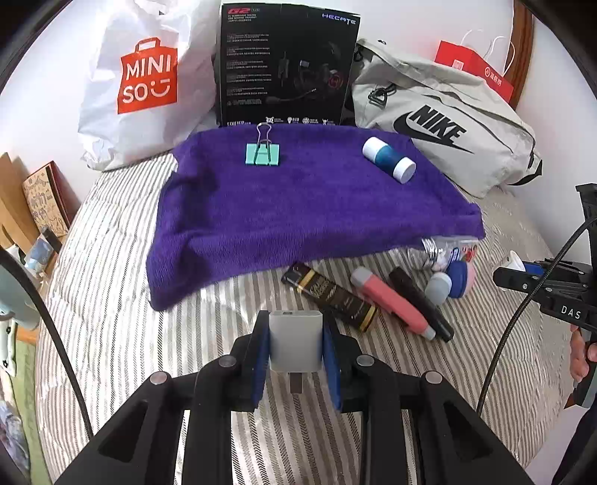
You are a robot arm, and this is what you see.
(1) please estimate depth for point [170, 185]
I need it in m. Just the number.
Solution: 0.18
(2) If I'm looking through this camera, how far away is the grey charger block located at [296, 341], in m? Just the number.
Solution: 0.11
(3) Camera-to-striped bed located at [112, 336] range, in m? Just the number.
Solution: 0.14
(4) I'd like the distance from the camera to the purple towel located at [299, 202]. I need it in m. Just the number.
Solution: 0.23
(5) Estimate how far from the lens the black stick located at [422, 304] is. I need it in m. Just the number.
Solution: 0.17
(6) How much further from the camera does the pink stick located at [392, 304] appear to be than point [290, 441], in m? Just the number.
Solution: 0.06
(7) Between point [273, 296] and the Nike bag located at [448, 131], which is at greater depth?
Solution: Nike bag located at [448, 131]
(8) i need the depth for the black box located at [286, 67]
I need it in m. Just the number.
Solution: 0.26
